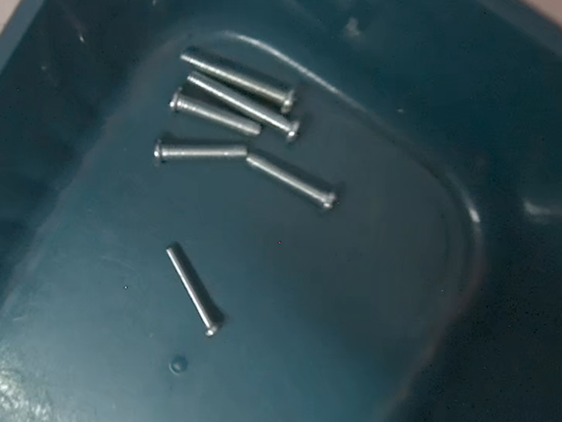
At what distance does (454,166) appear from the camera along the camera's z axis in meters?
0.19

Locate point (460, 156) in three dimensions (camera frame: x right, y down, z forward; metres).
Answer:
(0.055, -0.016, 0.184)

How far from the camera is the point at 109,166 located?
18.2 cm

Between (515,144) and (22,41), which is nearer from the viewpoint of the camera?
(22,41)

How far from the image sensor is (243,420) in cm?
18.2

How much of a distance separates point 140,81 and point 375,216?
9.4cm

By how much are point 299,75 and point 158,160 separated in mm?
57

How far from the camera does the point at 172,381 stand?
181mm

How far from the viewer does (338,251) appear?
0.615ft

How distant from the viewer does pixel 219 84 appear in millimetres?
186

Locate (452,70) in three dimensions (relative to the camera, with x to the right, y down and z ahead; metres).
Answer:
(0.044, -0.035, 0.155)

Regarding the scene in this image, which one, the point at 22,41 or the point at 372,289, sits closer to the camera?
the point at 22,41

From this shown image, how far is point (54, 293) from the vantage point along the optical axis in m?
0.18

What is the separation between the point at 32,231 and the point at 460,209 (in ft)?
0.49

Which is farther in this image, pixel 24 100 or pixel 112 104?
pixel 112 104

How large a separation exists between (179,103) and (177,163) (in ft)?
0.07

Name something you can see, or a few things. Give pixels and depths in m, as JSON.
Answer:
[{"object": "small thin silver-grey metal screws", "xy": [216, 113], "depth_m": 0.185}]

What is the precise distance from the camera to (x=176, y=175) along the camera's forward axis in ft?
0.60
